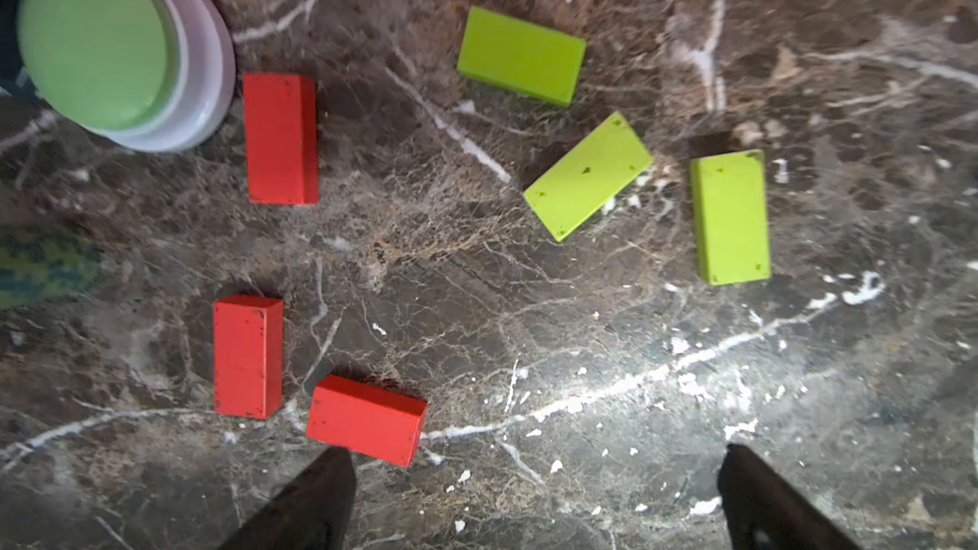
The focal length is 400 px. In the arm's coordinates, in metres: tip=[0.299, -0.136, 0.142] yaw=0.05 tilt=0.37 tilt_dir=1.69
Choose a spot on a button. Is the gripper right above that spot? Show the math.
Button: pixel (100, 43)
Going straight down, the gripper lands at: (541, 312)
Gap right in the image: about -0.200 m
Gap up in the image: about 0.126 m
Image right, in the arm's axes = (cos(yaw), sin(yaw)) = (cos(0.05), sin(0.05)) = (0.999, 0.050)
Image up, in the arm's axes = (-sin(yaw), cos(yaw)) = (-0.050, 0.999)
Move = gap right * image right + gap up * image up = -0.200 * (0.999, 0.050) + 0.126 * (-0.050, 0.999) = (-0.206, 0.116) m
Goal = tip + move = (0.299, -0.136) + (-0.206, 0.116) = (0.093, -0.020) m
Length of the move = sqrt((-0.206)^2 + 0.116^2) = 0.236 m
Lined up (within 0.02 m)? 0.236 >= 0.02, so no
